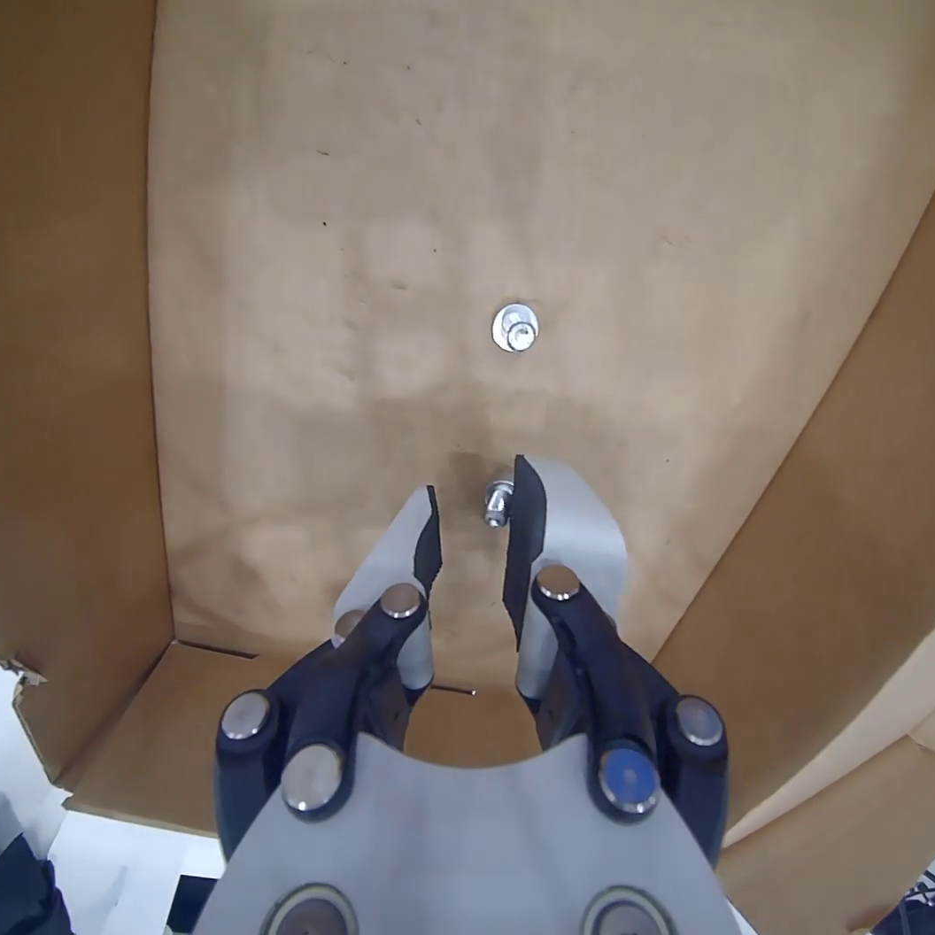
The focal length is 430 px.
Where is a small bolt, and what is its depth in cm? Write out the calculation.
Location: (498, 501)
Edge pixels: (494, 527), (501, 480)
Size in the image = sqrt((501 - 494)^2 + (527 - 480)^2) = 48 px
Physical size: about 1.6 cm
Depth = focal length * physical size / size in the image = 430 * 1.6 / 48 = 14.3 cm
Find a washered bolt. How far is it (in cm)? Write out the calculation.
Location: (515, 326)
Edge pixels: (515, 303), (515, 352)
Size in the image = 352 - 303 = 49 px
Physical size: about 1.4 cm
Depth = focal length * physical size / size in the image = 430 * 1.4 / 49 = 12.3 cm
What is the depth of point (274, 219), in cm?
10.8
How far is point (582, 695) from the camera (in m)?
0.069
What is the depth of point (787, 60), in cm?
9.7
